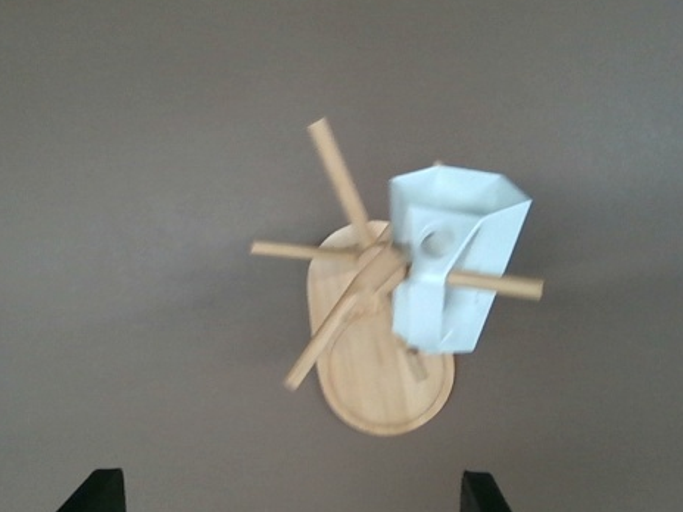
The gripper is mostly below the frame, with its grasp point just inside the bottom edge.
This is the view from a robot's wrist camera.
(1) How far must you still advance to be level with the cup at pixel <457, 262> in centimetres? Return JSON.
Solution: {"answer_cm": 16.0}
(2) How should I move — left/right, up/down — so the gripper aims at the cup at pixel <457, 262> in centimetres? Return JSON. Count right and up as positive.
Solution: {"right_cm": 8.2, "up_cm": 6.4}
